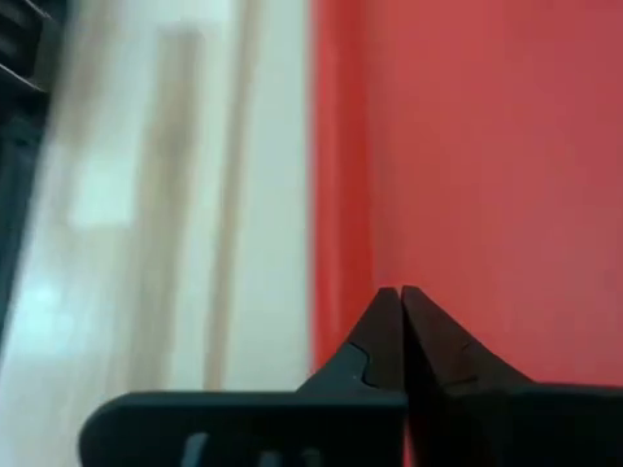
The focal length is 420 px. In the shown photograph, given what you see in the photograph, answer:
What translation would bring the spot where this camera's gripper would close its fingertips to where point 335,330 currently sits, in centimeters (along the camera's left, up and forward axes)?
(1.2, -1.7, 5.1)

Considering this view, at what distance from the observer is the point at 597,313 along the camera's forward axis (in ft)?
0.45

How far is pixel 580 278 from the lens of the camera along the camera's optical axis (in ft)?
0.47

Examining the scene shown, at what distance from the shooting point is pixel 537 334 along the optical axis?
141mm

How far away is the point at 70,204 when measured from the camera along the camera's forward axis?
0.21 m

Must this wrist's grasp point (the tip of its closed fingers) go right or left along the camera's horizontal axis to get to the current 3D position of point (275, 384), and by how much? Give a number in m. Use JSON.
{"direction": "left", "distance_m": 0.034}

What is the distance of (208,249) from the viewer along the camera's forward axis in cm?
18.6

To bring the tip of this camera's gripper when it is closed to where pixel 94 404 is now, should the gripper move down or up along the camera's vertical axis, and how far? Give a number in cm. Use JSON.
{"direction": "down", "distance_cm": 5.0}

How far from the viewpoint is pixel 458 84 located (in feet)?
0.58

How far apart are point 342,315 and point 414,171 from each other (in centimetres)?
6.5

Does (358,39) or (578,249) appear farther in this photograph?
(358,39)

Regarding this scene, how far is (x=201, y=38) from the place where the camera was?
0.22 metres

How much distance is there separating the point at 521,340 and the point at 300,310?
82 mm

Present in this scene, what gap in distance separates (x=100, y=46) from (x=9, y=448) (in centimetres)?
19.8

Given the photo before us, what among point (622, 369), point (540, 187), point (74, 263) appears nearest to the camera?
point (622, 369)

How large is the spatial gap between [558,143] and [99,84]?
0.23 metres

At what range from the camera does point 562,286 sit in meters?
0.14

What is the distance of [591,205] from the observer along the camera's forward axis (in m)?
0.15

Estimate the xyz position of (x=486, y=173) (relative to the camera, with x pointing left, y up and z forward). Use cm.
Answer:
(-7.0, 2.4, 16.3)

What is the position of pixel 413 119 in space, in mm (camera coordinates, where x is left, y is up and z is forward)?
(-44, 49, 177)

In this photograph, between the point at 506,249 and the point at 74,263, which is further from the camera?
the point at 74,263

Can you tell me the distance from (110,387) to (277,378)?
0.234ft

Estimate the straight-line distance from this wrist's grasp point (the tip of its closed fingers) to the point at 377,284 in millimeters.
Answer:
53

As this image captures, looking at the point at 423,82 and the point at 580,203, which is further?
the point at 423,82

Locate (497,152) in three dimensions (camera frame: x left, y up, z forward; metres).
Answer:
(-0.075, 0.033, 0.164)

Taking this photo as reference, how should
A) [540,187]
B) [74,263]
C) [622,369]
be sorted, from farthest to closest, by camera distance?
[74,263]
[540,187]
[622,369]

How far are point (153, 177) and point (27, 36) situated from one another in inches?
3.76
